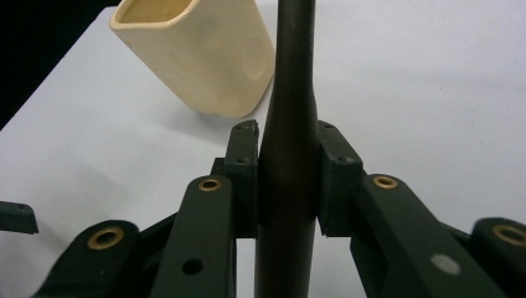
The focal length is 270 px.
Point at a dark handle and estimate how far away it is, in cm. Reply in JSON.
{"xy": [288, 173], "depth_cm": 8.2}
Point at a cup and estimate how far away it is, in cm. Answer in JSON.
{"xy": [199, 56], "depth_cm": 18.1}
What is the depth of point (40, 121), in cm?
38.8
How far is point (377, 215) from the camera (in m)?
0.063
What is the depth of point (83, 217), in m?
0.266
